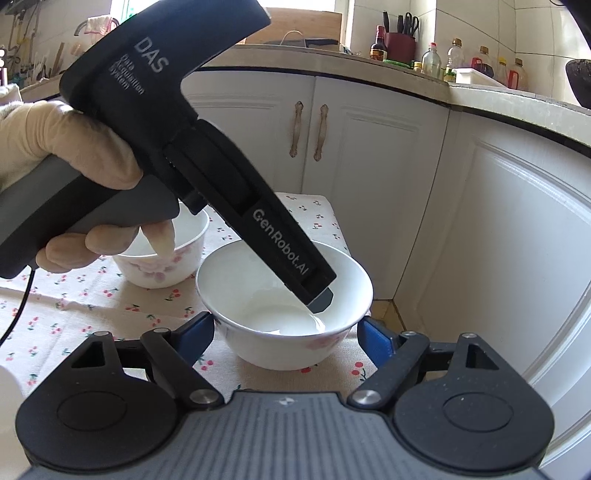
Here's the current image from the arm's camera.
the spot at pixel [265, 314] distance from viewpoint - 18.5 cm
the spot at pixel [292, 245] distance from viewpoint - 10.2 cm
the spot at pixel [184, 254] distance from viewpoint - 22.7 cm
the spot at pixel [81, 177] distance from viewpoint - 9.2 cm
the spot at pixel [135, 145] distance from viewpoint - 8.9 cm
